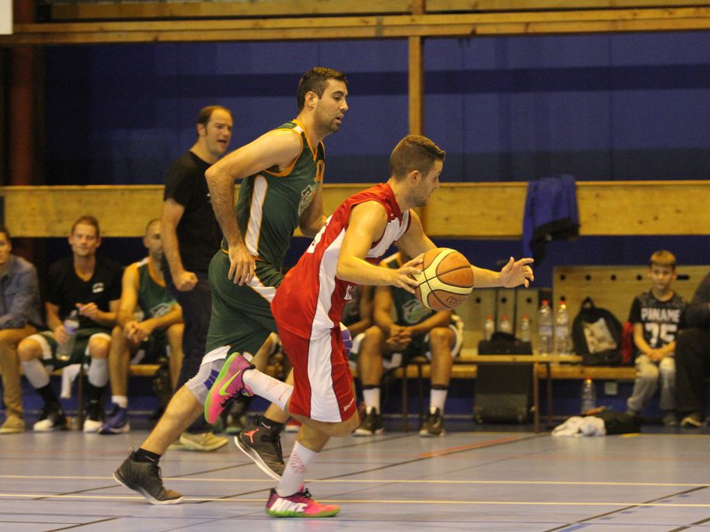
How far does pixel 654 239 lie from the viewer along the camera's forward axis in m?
21.3

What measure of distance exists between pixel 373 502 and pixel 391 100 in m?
12.1

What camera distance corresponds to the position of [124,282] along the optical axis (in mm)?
18240

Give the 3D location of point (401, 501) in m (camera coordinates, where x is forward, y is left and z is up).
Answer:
(10.44, -0.19, -0.98)

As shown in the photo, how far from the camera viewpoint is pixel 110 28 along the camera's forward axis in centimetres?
2068

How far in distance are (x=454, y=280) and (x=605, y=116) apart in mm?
12768

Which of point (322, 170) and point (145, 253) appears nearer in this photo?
point (322, 170)

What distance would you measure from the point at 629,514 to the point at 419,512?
0.83 metres

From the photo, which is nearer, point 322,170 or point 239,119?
point 322,170

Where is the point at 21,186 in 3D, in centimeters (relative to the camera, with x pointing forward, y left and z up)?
(2117, 280, 67)

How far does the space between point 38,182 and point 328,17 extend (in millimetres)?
3340

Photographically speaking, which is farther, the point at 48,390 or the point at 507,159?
the point at 507,159

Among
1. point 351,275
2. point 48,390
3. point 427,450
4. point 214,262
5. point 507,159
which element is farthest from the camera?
point 507,159

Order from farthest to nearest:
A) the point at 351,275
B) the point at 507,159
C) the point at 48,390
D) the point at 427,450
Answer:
the point at 507,159, the point at 48,390, the point at 427,450, the point at 351,275

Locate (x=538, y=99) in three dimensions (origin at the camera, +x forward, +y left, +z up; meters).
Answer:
(21.76, -1.59, 1.44)

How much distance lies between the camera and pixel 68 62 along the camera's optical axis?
23213 millimetres

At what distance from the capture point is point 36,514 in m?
9.86

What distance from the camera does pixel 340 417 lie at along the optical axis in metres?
9.31

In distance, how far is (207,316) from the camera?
14331 mm

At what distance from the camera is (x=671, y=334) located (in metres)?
18.3

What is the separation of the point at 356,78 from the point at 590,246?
8.67ft

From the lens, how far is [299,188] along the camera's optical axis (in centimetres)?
1077

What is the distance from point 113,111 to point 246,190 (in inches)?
488
